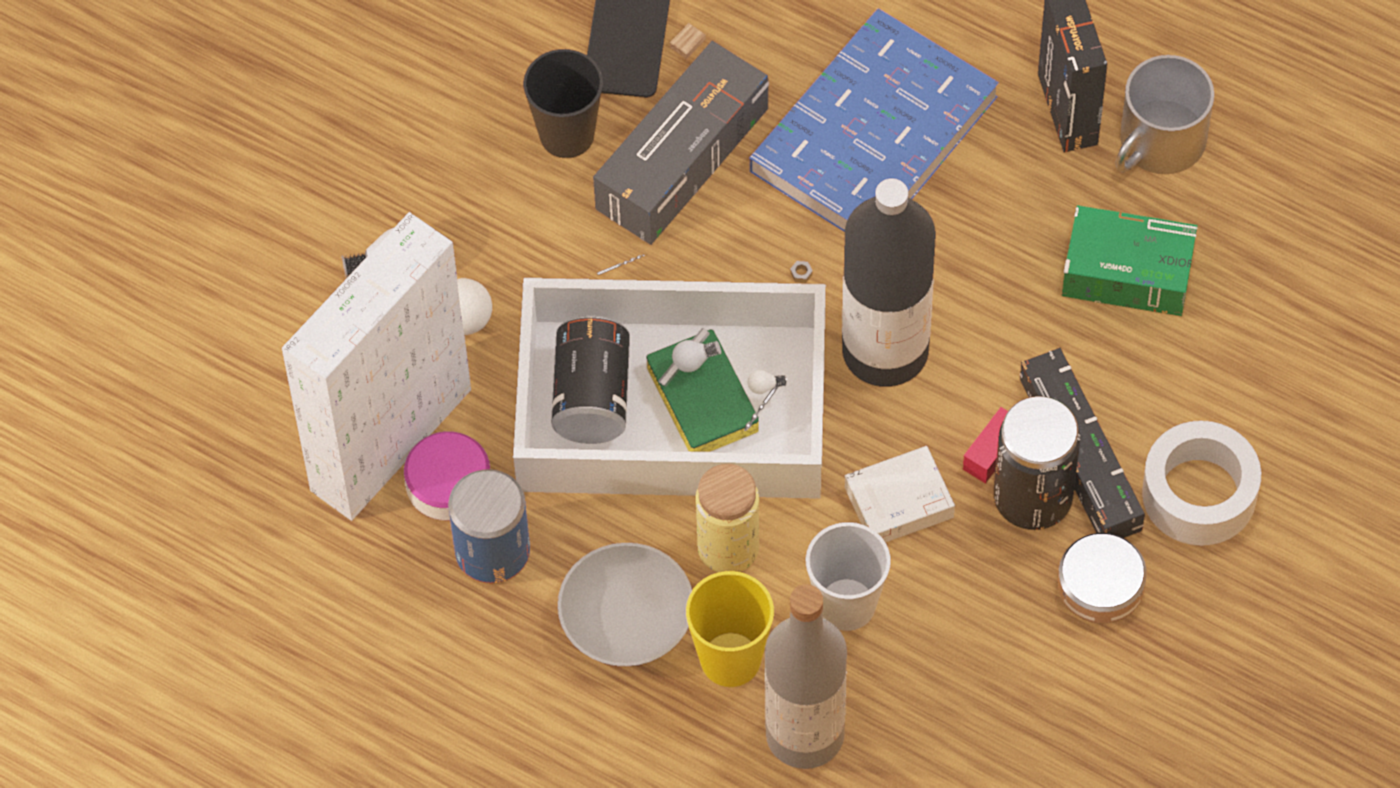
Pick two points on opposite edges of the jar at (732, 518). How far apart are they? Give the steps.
True span ≈ 5.9 cm
Endpoints: (697, 518), (758, 518)
Apparent span = 758 - 697 = 61 px
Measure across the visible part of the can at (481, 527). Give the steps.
True span ≈ 7.2 cm
Endpoints: (452, 531), (527, 521)
Apparent span = √((527 - 452)² + (531 - 521)²) = 76 px
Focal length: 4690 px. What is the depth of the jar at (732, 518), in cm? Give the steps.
Depth = focal length × true span / apparent span = 4690 × 5.9 / 61 = 453.6 cm
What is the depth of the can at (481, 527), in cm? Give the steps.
Depth = focal length × true span / apparent span = 4690 × 7.2 / 76 = 444.3 cm
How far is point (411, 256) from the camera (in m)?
4.421
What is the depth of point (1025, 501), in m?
4.552
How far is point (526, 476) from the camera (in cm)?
460.9
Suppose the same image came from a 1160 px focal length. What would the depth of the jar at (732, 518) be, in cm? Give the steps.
Depth = focal length × true span / apparent span = 1160 × 5.9 / 61 = 112.2 cm
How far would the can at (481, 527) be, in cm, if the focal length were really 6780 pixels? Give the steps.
Depth = focal length × true span / apparent span = 6780 × 7.2 / 76 = 642.3 cm
